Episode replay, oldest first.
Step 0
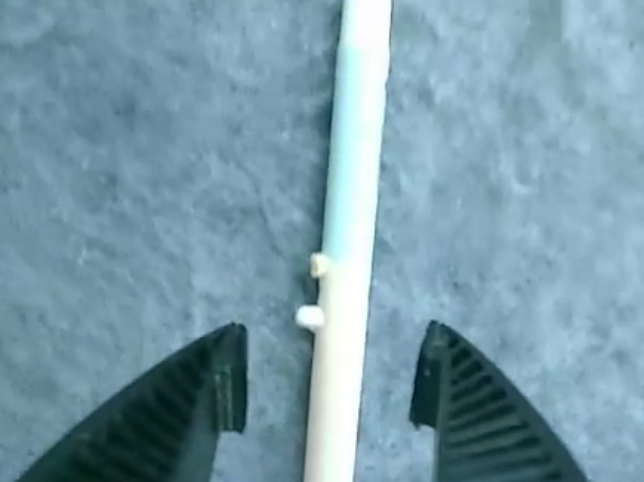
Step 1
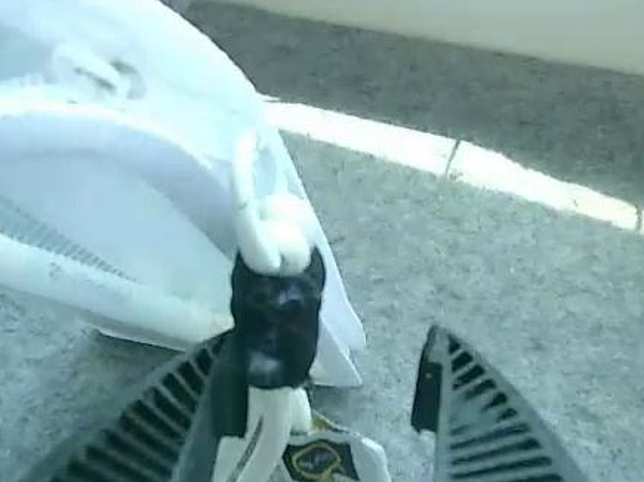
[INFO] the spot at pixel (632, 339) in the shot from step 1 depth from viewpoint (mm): 284
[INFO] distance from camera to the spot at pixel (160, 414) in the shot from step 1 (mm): 103
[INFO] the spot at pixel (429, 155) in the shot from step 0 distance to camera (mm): 162
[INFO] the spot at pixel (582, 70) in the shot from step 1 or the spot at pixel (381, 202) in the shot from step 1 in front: spot at pixel (381, 202) in the shot from step 1
